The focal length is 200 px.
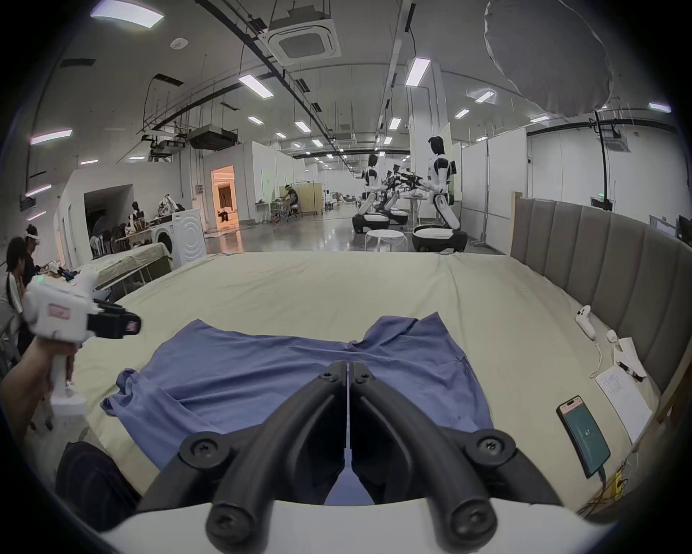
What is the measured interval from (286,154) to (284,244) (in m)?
5.643

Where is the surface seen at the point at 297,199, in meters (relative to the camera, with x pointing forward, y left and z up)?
(7.349, 1.855, 2.981)

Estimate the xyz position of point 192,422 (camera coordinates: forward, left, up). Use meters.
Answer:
(0.207, 0.240, -0.227)

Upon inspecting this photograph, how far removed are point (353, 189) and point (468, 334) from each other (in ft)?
25.365

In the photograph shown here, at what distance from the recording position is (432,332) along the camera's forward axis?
398mm

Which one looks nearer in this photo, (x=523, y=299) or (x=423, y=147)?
(x=523, y=299)

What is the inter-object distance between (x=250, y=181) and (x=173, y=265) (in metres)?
5.935

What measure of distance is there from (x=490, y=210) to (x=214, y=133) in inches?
297.81

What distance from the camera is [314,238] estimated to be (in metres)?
4.158

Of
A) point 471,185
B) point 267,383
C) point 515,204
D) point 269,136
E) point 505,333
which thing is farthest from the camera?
point 269,136

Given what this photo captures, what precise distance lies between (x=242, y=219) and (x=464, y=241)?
727.9 cm

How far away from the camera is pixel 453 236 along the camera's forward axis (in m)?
2.281

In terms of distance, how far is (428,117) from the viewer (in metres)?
4.470

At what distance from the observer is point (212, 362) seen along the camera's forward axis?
13.19 inches

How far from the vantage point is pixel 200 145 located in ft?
15.591

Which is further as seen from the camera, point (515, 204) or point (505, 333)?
point (515, 204)

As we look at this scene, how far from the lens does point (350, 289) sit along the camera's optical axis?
2.128 feet

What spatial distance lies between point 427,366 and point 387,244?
4.258ft

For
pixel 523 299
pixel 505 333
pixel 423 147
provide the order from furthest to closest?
pixel 423 147
pixel 523 299
pixel 505 333

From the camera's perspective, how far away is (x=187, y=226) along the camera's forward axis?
7.186 feet

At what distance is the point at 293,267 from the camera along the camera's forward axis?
2.854ft

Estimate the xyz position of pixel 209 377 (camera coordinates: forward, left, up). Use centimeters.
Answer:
(29.6, 25.3, -18.5)

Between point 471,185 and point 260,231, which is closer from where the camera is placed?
point 471,185
